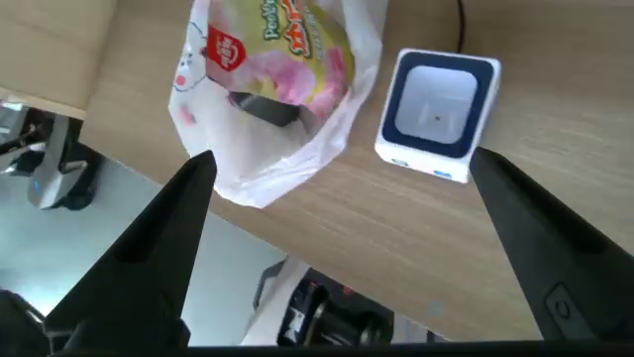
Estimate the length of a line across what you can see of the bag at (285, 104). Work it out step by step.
Actual size ≈ 22.6 cm
Edges: (169, 104), (362, 104)
Size in pixels = 362 - 169 = 193 px
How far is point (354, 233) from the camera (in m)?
0.375
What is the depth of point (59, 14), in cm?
56.9
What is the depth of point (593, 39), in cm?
30.2
